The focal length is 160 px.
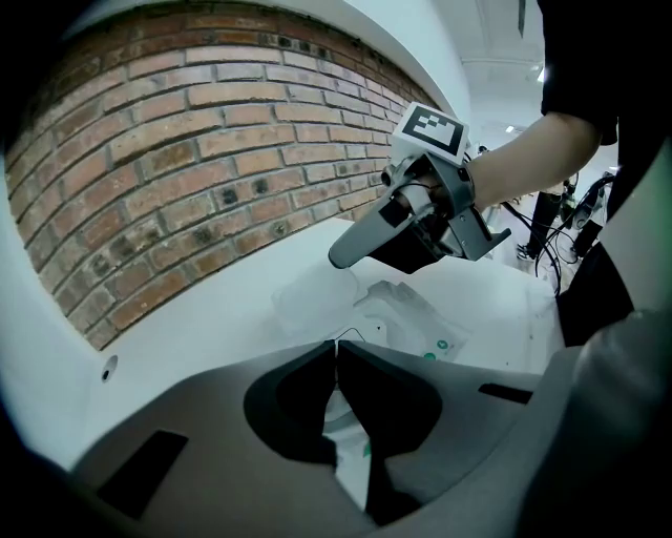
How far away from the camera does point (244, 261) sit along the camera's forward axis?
0.360 m

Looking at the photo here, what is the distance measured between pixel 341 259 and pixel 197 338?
24.6 cm

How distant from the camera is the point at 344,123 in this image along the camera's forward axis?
1.405 feet

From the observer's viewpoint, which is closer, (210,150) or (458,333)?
(458,333)

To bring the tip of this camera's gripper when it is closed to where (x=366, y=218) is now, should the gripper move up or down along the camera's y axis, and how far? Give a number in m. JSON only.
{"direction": "up", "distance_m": 0.097}

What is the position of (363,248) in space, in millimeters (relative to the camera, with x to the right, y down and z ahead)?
(25, -17, 144)

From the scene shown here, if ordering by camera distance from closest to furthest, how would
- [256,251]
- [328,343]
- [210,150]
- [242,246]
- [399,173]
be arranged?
[328,343] → [399,173] → [210,150] → [242,246] → [256,251]

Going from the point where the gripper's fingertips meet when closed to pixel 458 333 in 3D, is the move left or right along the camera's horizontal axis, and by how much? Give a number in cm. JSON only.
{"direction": "right", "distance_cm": 13.4}

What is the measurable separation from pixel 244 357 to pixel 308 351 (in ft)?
0.445

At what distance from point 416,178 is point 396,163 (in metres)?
0.056

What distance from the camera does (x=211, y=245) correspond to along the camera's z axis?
302 mm

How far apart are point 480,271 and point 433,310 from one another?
0.145 metres

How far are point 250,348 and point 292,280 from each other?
5.26 inches

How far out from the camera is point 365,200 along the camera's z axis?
64.0 cm

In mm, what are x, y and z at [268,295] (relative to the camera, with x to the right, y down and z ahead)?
(-114, 47, 249)

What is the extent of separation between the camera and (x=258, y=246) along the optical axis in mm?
389

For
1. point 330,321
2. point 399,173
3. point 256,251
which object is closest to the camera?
point 399,173

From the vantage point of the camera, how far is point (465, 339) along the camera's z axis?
5.62 inches

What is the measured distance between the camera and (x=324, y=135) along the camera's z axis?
0.399 metres

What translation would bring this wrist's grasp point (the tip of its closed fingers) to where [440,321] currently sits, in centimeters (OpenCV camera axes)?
(11.8, 1.2, 5.9)

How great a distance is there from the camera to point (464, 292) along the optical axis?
196 mm

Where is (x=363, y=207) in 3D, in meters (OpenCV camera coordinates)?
(0.115, -0.255, 0.646)

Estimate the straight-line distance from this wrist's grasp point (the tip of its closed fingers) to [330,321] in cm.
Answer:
9.0

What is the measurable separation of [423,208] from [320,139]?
0.444m

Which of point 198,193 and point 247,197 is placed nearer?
point 198,193

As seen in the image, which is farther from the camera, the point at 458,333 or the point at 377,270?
the point at 377,270

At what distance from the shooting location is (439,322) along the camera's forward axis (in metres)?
0.168
